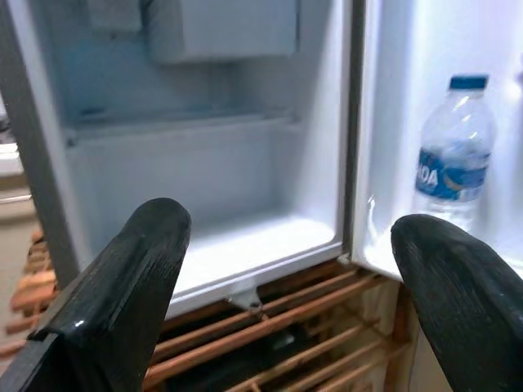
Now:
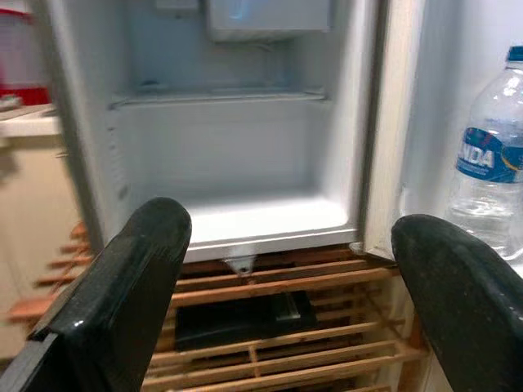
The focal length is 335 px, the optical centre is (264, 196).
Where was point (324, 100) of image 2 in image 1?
[293, 122]
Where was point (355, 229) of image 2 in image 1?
[341, 242]
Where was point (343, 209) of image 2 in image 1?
[329, 224]
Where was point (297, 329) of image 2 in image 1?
[292, 352]
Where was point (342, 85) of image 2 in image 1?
[317, 106]
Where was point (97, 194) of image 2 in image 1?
[79, 252]
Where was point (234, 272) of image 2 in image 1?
[243, 309]
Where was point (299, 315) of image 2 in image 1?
[293, 338]
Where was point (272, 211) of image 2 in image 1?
[255, 238]
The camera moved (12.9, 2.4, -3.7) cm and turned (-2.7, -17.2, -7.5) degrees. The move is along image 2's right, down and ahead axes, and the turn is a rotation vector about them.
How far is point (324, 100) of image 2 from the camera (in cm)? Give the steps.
Match in image 1: (293, 122)
Lens distortion: small
Without the rotation = (293, 122) rotated by (2.7, 17.2, 7.5) degrees = (413, 110)
Shift in x = 413 - 324 = 89 px
Pixels from centre = 413 - 264 = 149 px
Depth = (focal length × move right - pixels from centre × move ahead) / shift = (335 × 12.9 - 149 × (-3.7)) / 89 = (4321.5 - (-551.3)) / 89 = 4872.8 / 89 = 54.8 cm
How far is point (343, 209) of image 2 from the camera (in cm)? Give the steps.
Match in image 1: (329, 224)
Lens distortion: small
Without the rotation = (329, 224) rotated by (2.7, 17.2, 7.5) degrees = (439, 227)
Shift in x = 439 - 343 = 96 px
Pixels from centre = 439 - 264 = 175 px
Depth = (focal length × move right - pixels from centre × move ahead) / shift = (335 × 12.9 - 175 × (-3.7)) / 96 = (4321.5 - (-647.5)) / 96 = 4969 / 96 = 51.8 cm
